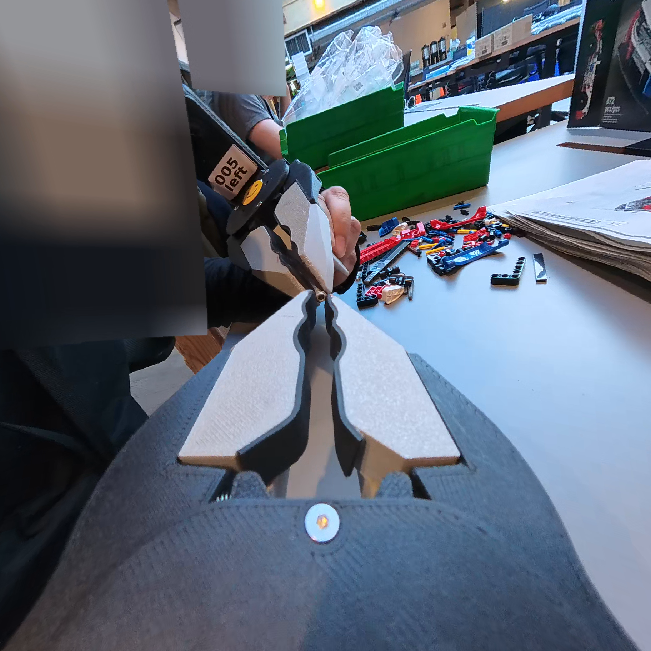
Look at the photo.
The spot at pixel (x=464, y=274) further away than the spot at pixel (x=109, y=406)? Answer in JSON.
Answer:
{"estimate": true}
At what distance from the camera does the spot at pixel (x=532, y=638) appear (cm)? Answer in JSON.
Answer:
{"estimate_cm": 4}
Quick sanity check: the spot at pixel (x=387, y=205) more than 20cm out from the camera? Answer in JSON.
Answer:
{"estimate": true}
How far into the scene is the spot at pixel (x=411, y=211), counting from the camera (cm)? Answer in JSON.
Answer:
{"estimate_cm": 50}
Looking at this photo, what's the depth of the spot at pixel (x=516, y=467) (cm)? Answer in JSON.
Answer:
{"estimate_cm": 6}
